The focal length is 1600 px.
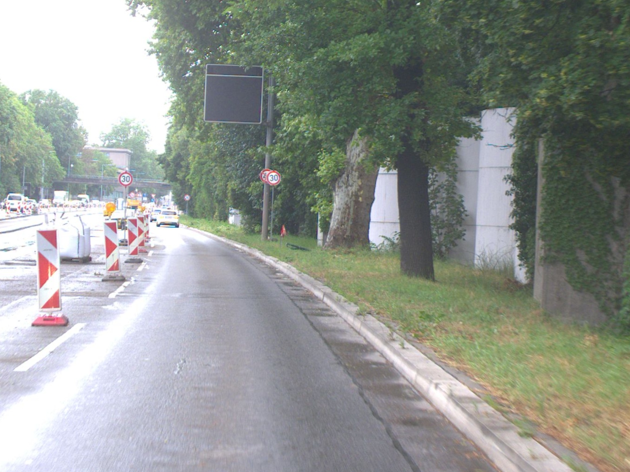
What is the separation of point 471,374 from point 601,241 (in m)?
12.0

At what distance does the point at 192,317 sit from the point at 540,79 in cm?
561

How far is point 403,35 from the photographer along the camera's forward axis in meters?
30.4

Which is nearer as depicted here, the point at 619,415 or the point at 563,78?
the point at 619,415

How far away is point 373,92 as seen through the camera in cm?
3049

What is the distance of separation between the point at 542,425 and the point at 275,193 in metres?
63.9

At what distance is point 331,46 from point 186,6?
2978 cm

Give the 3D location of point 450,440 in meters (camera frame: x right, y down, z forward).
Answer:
(0.89, 1.33, 10.49)

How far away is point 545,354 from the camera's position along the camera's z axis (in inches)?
599

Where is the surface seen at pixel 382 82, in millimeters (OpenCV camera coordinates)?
(1301, -2933, 30564)

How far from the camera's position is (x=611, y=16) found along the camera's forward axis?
23.2 meters

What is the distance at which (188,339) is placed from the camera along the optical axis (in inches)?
728

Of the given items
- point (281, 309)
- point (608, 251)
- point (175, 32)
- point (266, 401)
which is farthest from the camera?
point (175, 32)

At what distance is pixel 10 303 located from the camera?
2389 cm

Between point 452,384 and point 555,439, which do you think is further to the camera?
point 452,384

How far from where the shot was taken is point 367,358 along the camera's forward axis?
53.1ft

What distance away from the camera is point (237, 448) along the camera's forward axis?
33.5ft

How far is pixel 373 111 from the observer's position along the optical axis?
30.6 metres

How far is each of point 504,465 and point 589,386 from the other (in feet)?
8.06

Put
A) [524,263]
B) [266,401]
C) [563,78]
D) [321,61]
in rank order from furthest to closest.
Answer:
[524,263], [321,61], [563,78], [266,401]

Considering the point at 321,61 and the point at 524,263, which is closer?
the point at 321,61

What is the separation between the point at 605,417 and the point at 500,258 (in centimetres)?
2686

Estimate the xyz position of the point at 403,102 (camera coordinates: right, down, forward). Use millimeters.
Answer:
(1677, -2514, 30152)
